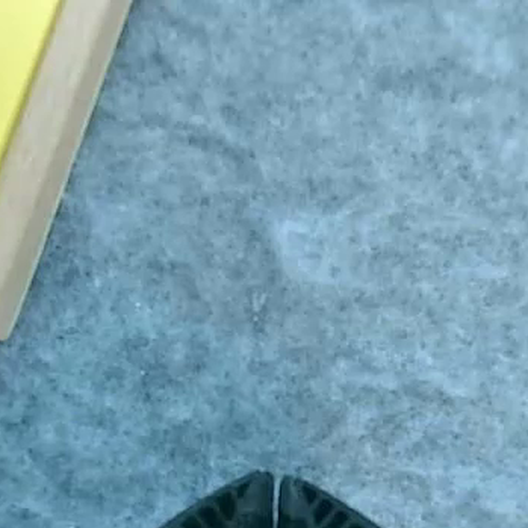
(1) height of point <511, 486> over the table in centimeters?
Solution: 0.0 centimeters.
